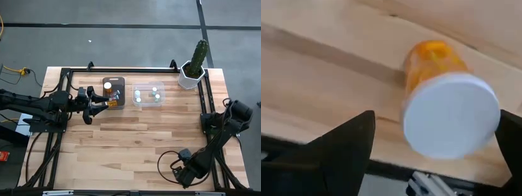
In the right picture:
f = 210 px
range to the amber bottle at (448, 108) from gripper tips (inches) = 0.9
